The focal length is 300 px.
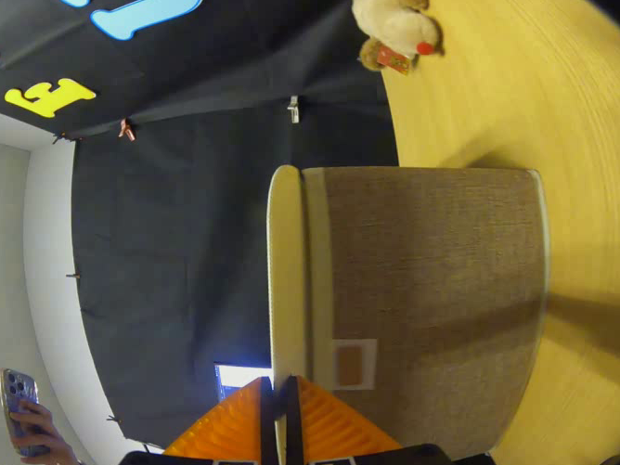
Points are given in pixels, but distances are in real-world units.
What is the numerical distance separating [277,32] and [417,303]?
89.3 cm

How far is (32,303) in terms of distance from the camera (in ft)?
5.228

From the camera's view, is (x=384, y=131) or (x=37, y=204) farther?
(x=37, y=204)

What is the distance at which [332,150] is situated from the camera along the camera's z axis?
99.7 cm

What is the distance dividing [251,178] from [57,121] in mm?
1036

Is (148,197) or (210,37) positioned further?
(148,197)

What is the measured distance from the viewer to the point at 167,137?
1119 millimetres

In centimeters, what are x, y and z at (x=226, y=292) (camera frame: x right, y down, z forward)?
(-30.3, 25.3, 106.6)

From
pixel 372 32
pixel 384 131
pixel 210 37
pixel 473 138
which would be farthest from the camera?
pixel 384 131

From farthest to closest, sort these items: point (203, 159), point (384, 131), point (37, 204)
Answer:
point (37, 204), point (203, 159), point (384, 131)

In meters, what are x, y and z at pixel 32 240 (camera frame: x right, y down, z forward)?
(-2.093, 0.020, 1.594)

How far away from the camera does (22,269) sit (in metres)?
1.582

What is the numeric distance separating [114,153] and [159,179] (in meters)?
0.348

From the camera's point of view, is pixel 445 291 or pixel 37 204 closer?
pixel 445 291

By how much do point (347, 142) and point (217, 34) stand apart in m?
0.579

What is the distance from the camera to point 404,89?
45.1 cm

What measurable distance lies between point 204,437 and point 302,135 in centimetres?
105.0

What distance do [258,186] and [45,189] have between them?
1811mm

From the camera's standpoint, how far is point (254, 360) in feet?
3.391

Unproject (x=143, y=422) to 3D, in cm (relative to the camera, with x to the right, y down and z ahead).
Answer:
(-83.3, 111.2, 108.6)

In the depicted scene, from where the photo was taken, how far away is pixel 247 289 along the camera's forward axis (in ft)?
3.454

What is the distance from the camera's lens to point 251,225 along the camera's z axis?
1.055 metres

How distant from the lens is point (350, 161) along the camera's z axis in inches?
38.83
